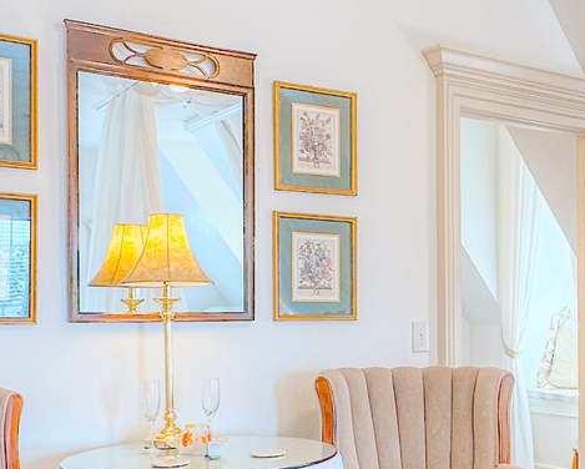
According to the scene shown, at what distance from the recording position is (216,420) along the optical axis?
3.06 metres

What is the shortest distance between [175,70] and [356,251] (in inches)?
36.0

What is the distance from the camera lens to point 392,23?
3594mm

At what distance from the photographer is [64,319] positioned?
2857mm

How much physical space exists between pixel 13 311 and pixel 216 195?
767mm

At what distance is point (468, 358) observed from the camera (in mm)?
6134

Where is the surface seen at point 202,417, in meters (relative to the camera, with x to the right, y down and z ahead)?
(-0.30, 0.63, 3.05)

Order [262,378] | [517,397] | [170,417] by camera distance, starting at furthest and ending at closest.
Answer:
1. [517,397]
2. [262,378]
3. [170,417]

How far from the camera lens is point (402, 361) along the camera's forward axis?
3.46 metres

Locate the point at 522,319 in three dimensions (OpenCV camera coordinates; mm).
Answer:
(1448, 536, 5386)

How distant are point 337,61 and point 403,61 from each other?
30cm

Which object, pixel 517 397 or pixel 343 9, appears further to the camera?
pixel 517 397

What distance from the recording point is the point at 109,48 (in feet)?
9.89

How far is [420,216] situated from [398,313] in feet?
1.35

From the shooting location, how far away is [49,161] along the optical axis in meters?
2.89

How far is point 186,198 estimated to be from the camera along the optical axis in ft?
10.2

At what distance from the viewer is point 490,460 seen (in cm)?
288

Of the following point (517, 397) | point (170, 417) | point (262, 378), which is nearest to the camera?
point (170, 417)

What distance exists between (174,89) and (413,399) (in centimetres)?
134

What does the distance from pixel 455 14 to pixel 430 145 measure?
0.60 meters

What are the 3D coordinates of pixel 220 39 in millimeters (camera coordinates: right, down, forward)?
(-236, -673, 3232)

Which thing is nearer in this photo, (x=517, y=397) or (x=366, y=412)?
(x=366, y=412)

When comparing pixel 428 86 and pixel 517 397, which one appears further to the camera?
pixel 517 397
